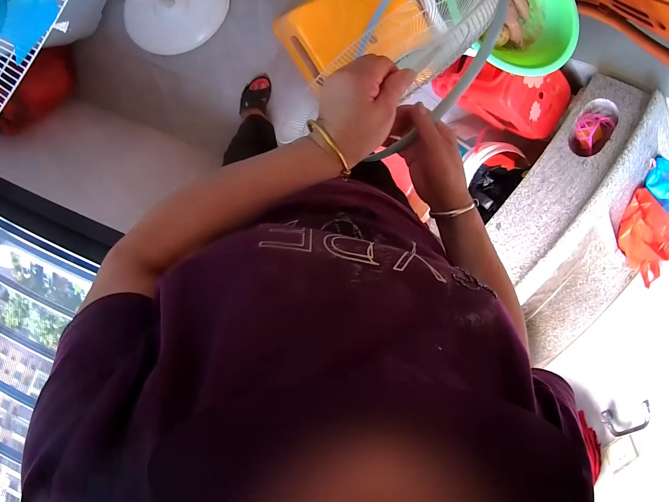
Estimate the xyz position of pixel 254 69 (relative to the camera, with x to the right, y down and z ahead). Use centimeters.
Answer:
(-24.7, -60.1, 92.4)

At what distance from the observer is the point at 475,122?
110.1cm

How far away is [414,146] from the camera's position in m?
0.38

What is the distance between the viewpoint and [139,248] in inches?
9.65

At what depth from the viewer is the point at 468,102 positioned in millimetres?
899

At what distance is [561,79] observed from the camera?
0.66 m

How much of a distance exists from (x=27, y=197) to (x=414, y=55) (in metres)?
0.83

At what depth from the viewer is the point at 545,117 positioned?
0.74 meters

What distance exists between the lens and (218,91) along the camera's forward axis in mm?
942

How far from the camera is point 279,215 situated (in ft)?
0.93

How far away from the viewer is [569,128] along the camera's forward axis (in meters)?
0.62

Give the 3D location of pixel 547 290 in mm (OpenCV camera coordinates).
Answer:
(755, 130, 957)

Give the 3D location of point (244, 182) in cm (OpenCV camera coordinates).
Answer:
(-7.8, -6.1, 27.4)
